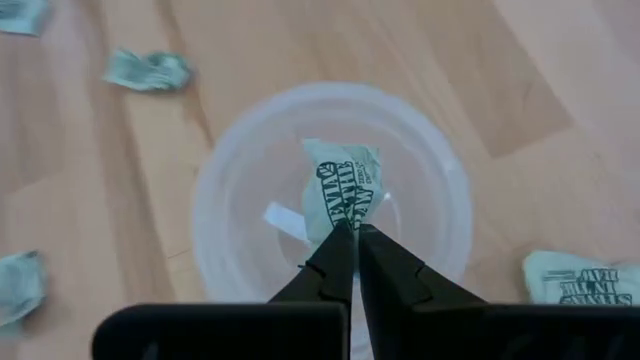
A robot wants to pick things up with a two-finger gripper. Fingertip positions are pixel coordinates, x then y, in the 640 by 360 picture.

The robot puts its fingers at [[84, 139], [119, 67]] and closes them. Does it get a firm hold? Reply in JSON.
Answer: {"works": false, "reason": "finger_hits_object"}

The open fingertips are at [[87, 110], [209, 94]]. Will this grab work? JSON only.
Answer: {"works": false, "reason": "slips"}

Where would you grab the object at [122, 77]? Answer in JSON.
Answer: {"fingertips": [[141, 108], [159, 44]]}

